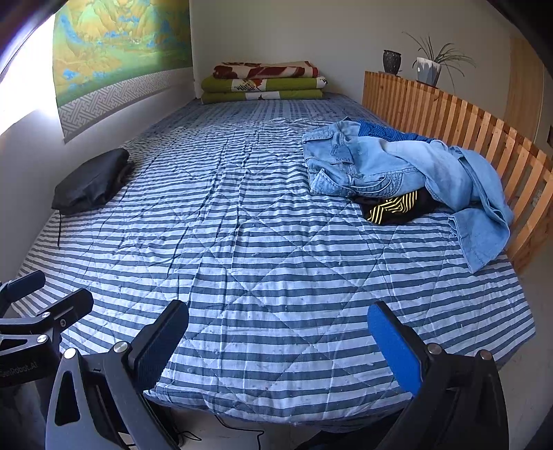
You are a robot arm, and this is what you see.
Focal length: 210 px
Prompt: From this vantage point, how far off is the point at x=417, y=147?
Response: about 365mm

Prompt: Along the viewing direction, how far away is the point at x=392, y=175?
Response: about 367mm

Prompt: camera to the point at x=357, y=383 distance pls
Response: about 184mm

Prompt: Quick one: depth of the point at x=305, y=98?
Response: about 1206mm

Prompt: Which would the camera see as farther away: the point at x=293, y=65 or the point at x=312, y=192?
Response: the point at x=293, y=65

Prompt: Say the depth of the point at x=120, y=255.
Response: about 321mm

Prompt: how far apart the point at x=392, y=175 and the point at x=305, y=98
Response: about 1185mm

